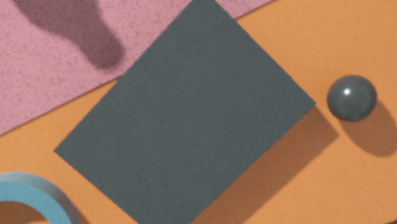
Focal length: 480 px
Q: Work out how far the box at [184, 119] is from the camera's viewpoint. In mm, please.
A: 392 millimetres
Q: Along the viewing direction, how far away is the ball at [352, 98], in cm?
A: 38.1 centimetres
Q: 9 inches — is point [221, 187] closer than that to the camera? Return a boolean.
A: false
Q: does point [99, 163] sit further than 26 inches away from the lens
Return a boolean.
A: false
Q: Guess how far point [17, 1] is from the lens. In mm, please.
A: 393 millimetres
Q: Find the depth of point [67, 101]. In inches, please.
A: 16.3 inches
